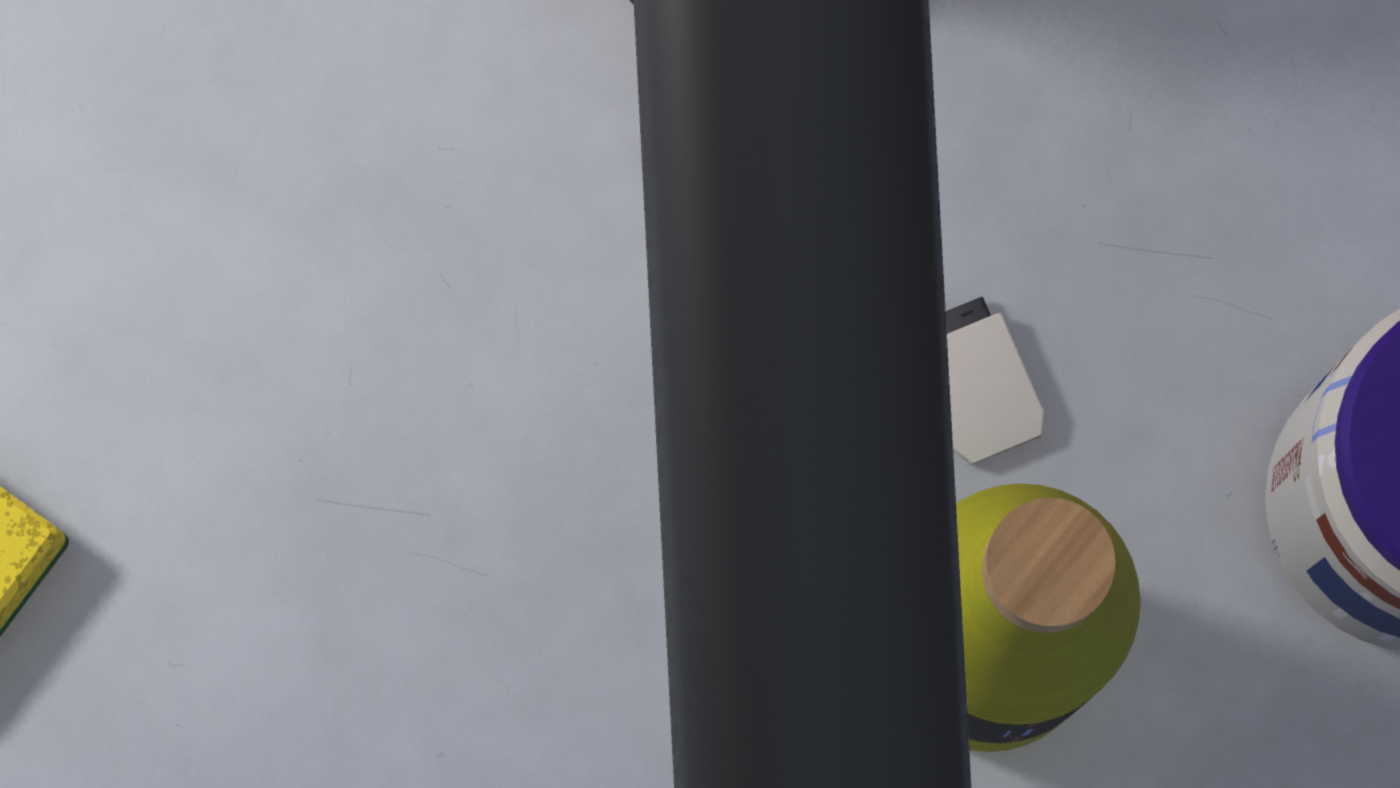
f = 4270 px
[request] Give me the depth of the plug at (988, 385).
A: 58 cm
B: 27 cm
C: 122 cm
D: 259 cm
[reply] C
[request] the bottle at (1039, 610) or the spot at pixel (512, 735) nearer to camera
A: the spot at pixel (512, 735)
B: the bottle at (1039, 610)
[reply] B
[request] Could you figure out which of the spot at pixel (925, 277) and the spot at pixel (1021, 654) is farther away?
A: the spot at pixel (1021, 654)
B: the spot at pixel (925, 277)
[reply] A
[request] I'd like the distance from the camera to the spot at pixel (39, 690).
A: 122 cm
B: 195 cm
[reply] A
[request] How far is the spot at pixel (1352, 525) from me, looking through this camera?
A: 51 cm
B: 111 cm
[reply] B
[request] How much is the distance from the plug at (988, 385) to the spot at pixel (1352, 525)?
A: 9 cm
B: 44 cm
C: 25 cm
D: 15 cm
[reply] D
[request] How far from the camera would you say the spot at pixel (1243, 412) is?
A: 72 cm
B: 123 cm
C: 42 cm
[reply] B
